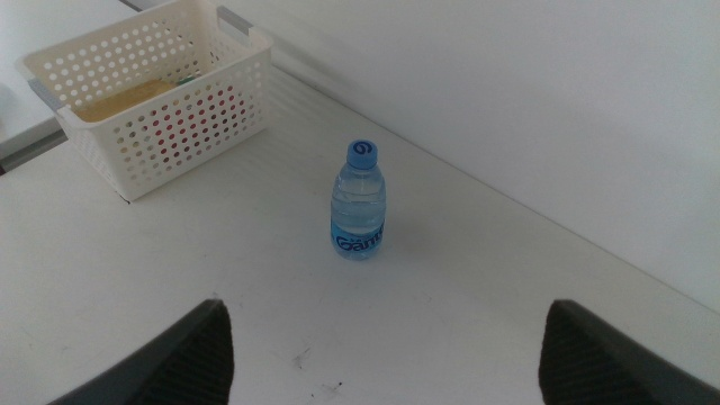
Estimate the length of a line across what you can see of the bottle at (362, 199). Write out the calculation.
Actual span ≈ 5.9 cm
Endpoints: (332, 199), (385, 199)
Apparent span = 385 - 332 = 53 px
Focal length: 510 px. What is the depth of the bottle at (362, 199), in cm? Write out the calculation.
Depth = focal length × actual span / apparent span = 510 × 5.9 / 53 = 56.8 cm
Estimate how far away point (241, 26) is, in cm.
71.1
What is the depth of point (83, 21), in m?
0.937
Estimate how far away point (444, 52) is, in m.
0.645
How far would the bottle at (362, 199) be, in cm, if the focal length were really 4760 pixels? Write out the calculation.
Depth = focal length × actual span / apparent span = 4760 × 5.9 / 53 = 529.9 cm
